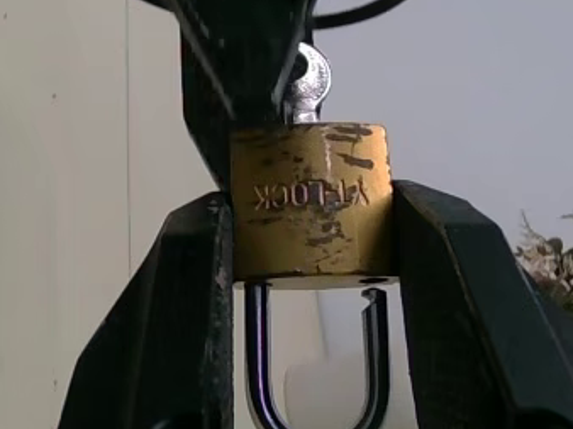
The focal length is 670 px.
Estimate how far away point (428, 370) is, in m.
0.079
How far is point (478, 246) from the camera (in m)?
0.076
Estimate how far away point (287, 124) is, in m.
0.096
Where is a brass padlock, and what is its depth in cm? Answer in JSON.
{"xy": [309, 182], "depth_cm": 9.5}
